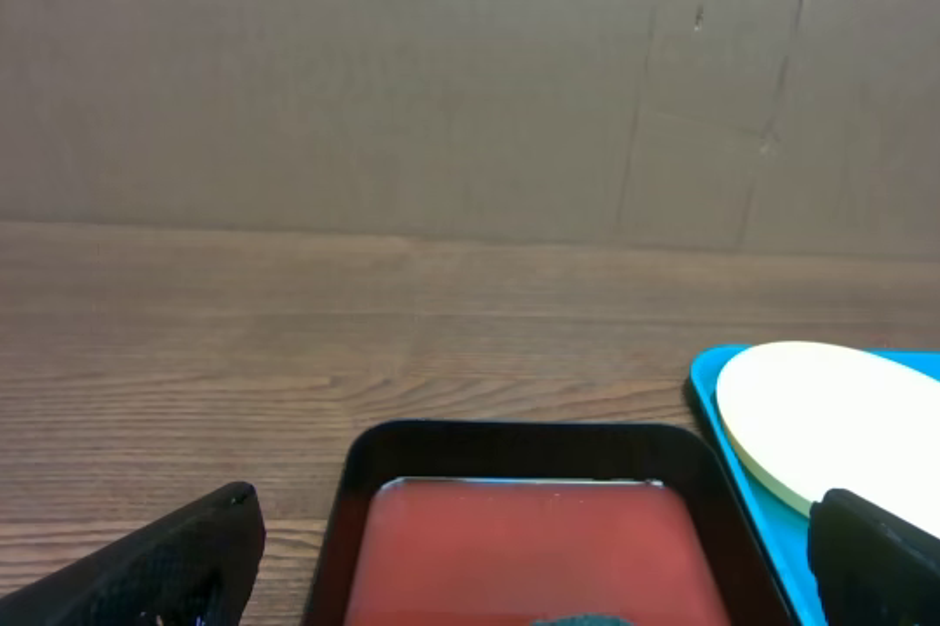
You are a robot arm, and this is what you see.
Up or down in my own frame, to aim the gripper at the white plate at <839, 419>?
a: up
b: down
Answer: b
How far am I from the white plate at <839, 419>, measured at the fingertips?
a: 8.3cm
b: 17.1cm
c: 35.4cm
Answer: c
